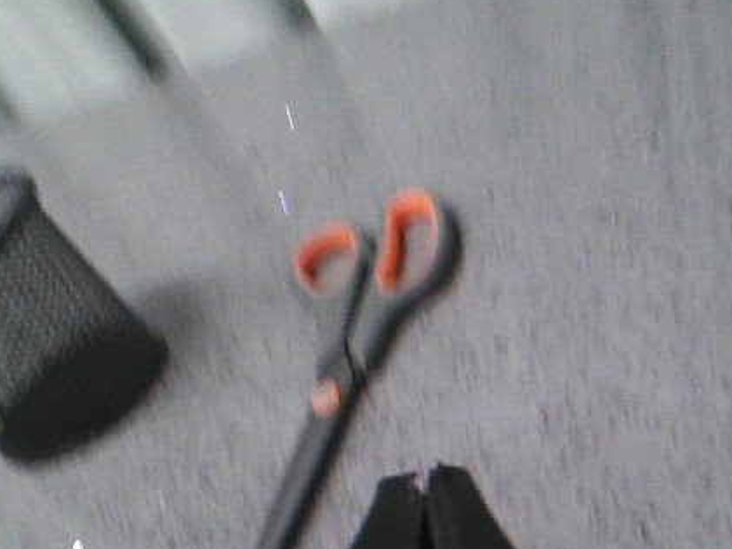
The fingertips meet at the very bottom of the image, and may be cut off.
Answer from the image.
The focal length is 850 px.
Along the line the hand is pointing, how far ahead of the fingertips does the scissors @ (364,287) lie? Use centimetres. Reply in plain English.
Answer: To be level with the scissors @ (364,287), the gripper must still advance 23.1 cm.
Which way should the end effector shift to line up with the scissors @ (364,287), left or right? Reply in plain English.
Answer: The scissors @ (364,287) is positioned to the gripper's left.
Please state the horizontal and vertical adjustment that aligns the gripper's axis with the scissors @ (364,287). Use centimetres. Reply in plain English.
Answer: In the gripper's frame, pointing the fingers straight at the scissors @ (364,287) calls for a shift of 2.5 cm left and 4.5 cm down.
